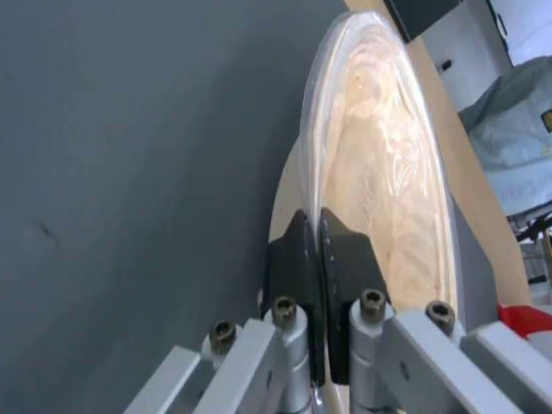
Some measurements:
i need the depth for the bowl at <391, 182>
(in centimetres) 21.5 centimetres
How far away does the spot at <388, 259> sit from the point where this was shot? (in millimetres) 211 millimetres
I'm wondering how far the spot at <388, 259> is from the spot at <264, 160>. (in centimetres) 9.8 centimetres
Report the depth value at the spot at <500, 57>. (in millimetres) 2222 millimetres
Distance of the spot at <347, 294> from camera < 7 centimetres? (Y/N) N
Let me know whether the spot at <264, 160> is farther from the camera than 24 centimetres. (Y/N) N
